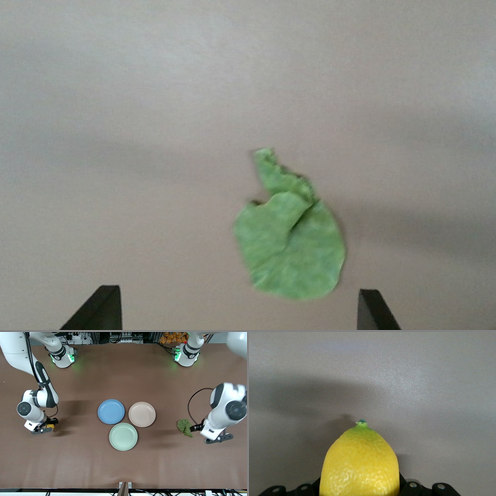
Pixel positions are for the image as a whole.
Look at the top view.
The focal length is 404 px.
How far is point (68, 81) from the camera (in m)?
0.396
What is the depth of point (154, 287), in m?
0.422
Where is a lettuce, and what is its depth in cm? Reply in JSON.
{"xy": [289, 238], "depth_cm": 38.7}
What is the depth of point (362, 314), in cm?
14.3
